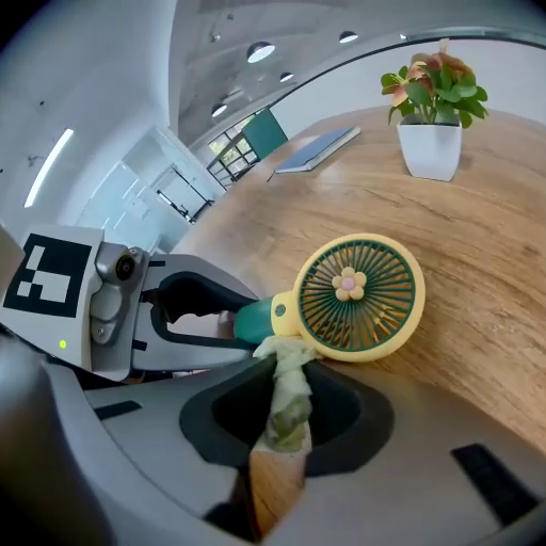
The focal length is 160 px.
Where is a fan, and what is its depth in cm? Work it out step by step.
Location: (355, 302)
Opposite edges: (321, 353), (344, 236)
Apparent size = √((344 − 321)² + (353 − 236)²) = 119 px
Real size ≈ 8.2 cm
Depth = focal length × real size / apparent size = 160 × 8.2 / 119 = 11.0 cm
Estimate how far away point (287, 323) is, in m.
0.12
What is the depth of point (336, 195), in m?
0.21
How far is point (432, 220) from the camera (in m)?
0.12
